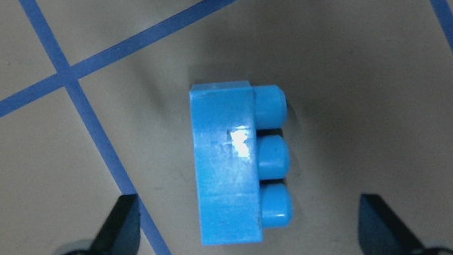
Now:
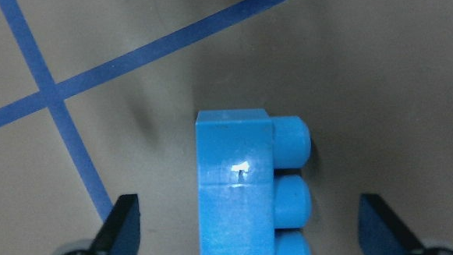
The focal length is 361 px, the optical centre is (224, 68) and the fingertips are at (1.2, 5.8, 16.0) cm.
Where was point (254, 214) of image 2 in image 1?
[241, 167]
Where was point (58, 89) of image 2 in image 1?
[73, 70]
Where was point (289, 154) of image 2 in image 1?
[269, 116]
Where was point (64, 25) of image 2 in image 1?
[75, 15]
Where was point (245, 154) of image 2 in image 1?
[231, 117]
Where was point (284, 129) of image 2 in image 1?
[264, 95]
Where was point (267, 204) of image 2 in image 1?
[252, 158]
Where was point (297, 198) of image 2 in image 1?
[277, 153]
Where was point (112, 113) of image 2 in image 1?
[120, 89]
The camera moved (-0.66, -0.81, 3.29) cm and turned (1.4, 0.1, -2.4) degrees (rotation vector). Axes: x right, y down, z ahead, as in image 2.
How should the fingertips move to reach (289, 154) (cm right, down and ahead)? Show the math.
Match in image 1: (269, 116)
Lens distortion: small
With the camera's turn undone = (269, 116) rotated by (-1.4, -0.1, 2.4) degrees = (266, 127)
Shift in y = 127 - 154 = -27 px
Pixels from centre = 127 - 68 = 59 px
Depth = (focal length * move down - pixels from centre * move ahead) / shift = (361 * (-0.81) - 59 * 3.29) / (-27) = (-292.41 - 194.11) / (-27) = -486.52 / (-27) = 18.0 cm
Right of the camera = (x - centre x) * depth / focal length = (289 - 224) * 18.0 / 361 = 3.2 cm
Down from the camera = (y - centre y) * depth / focal length = (154 - 68) * 18.0 / 361 = 4.3 cm
Offset = (right, down, depth) - fingertips = (3.2, 4.3, 18.0) - (1.2, 5.8, 16.0) = (2.0, -1.5, 2.0) cm
Between the fingers? no
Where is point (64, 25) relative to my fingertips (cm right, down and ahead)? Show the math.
Match in image 1: (75, 15)
Lens distortion: small
With the camera's turn undone = (75, 15) rotated by (-1.4, -0.1, 2.4) degrees = (77, 18)
Shift in x = 77 - 64 = 13 px
Pixels from centre = 77 - 224 = -147 px
Depth = (focal length * move right - pixels from centre * move ahead) / shift = (361 * (-0.66) - (-147) * 3.29) / 13 = (-238.26 - (-483.63)) / 13 = 245.37 / 13 = 18.9 cm
Right of the camera = (x - centre x) * depth / focal length = (64 - 224) * 18.9 / 361 = -8.4 cm
Down from the camera = (y - centre y) * depth / focal length = (25 - 68) * 18.9 / 361 = -2.3 cm
Offset = (right, down, depth) - fingertips = (-8.4, -2.3, 18.9) - (1.2, 5.8, 16.0) = (-9.6, -8.1, 2.9) cm
Between the fingers? no
